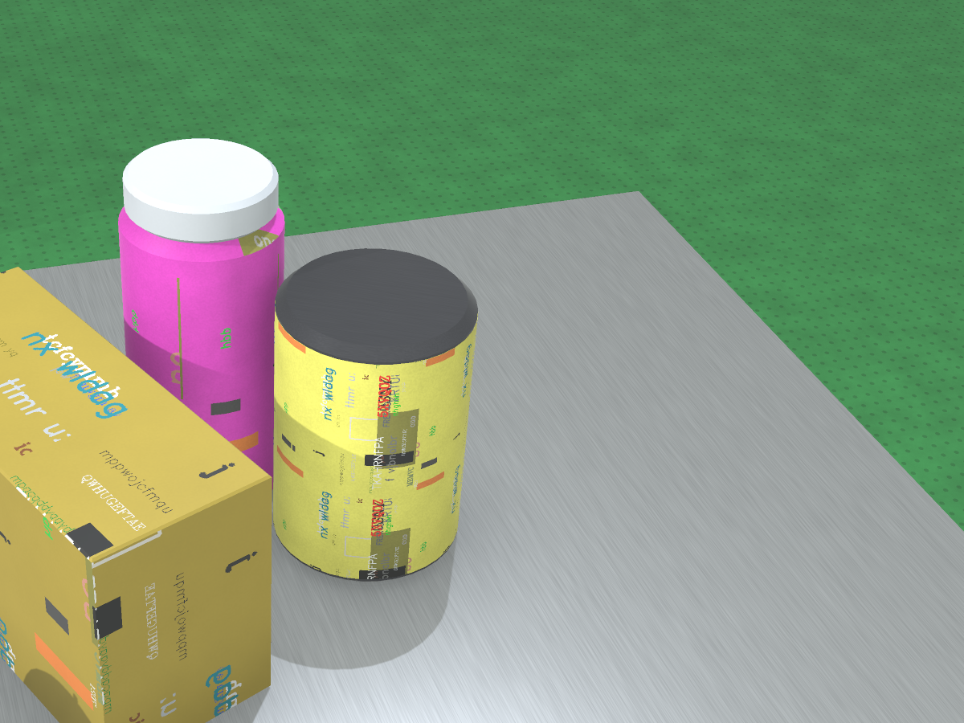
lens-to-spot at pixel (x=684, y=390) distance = 73.2 cm
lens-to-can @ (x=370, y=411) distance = 55.7 cm
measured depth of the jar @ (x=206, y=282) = 56.2 cm
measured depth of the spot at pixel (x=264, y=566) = 52.5 cm
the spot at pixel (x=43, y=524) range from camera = 48.4 cm
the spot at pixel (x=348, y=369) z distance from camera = 54.7 cm
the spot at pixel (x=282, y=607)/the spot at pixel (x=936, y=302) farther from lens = the spot at pixel (x=936, y=302)
